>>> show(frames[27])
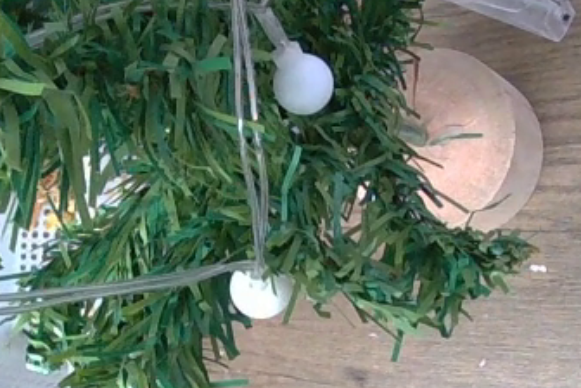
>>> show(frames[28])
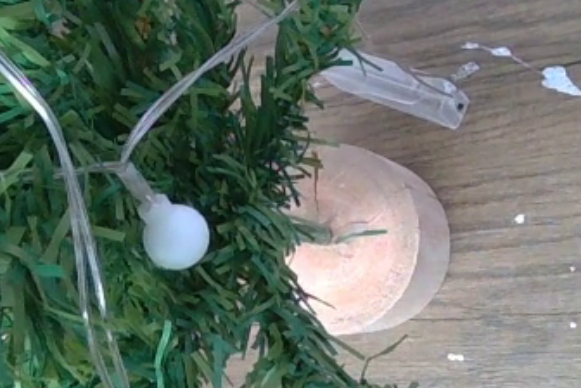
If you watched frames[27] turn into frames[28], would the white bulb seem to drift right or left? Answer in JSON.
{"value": "left"}
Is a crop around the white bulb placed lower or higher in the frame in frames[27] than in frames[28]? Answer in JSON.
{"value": "higher"}
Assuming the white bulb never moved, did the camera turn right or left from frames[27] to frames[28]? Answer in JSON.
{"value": "right"}
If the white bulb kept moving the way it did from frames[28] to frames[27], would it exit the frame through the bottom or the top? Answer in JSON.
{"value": "the top"}
